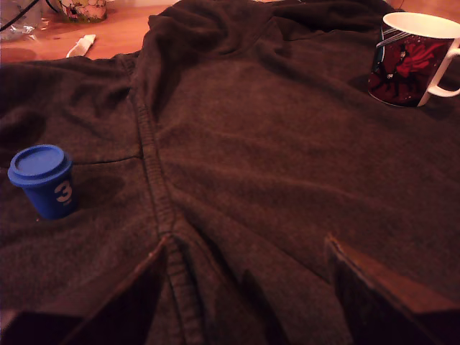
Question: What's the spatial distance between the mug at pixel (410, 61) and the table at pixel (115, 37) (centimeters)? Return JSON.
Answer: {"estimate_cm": 39.1}

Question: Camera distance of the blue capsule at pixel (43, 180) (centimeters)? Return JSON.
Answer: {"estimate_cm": 19.6}

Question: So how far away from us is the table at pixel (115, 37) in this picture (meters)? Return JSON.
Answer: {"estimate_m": 0.482}

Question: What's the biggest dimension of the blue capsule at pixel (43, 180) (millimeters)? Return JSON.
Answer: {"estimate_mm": 48}

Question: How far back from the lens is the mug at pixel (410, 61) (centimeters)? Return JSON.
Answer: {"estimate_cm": 33.3}

